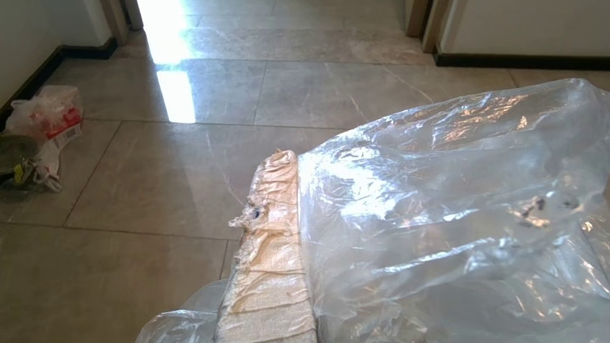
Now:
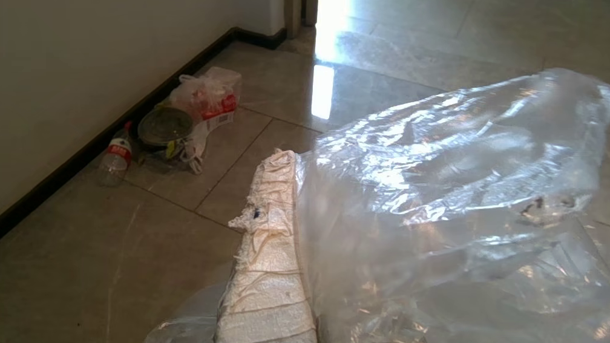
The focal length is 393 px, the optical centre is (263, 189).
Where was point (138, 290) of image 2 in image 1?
[22, 317]
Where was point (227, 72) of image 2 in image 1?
[62, 88]
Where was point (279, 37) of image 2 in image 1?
[110, 46]
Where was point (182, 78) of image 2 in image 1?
[14, 104]
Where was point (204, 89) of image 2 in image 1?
[41, 109]
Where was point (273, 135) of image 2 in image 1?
[125, 136]
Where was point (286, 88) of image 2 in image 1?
[128, 91]
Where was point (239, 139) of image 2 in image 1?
[92, 148]
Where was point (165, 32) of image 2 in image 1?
out of view
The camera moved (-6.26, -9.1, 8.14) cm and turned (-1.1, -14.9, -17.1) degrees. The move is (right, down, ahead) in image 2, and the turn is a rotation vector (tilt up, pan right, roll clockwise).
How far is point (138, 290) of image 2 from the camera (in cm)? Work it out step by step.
Same point in image 1: (22, 317)
Lens distortion: small
Without the rotation = (22, 317) rotated by (1.1, 14.9, 17.1) degrees = (124, 241)
Disparity in y = 241 - 290 = -49 px
Pixels from centre = 241 - 189 = 52 px
Depth = (focal length * move down - pixels from centre * move ahead) / disparity = (393 * (-9.1) - 52 * 8.14) / (-49) = (-3576.3 - 423.28) / (-49) = -3999.58 / (-49) = 81.6 cm
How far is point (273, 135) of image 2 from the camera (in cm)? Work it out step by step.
Same point in image 1: (125, 136)
Lens distortion: small
Without the rotation = (125, 136) rotated by (1.1, 14.9, 17.1) degrees = (252, 109)
Disparity in y = 109 - 135 = -26 px
Pixels from centre = 109 - 189 = -80 px
Depth = (focal length * move down - pixels from centre * move ahead) / disparity = (393 * (-9.1) - (-80) * 8.14) / (-26) = (-3576.3 - (-651.2)) / (-26) = -2925.1 / (-26) = 112.5 cm
